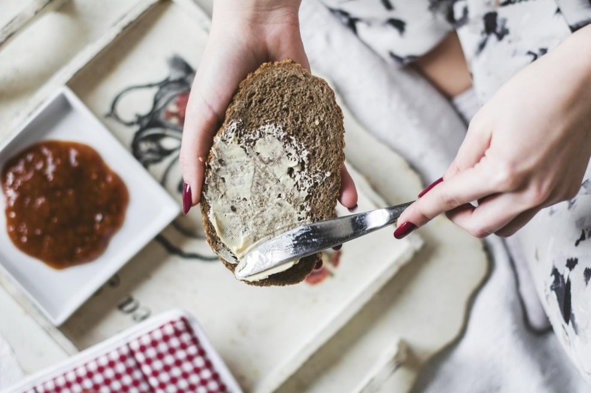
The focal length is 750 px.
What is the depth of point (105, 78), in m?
0.60
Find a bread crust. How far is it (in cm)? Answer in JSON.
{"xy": [299, 122], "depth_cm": 48.0}
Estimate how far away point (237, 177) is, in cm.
47.9
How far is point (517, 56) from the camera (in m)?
0.52
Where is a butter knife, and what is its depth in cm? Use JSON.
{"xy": [314, 239], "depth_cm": 46.1}
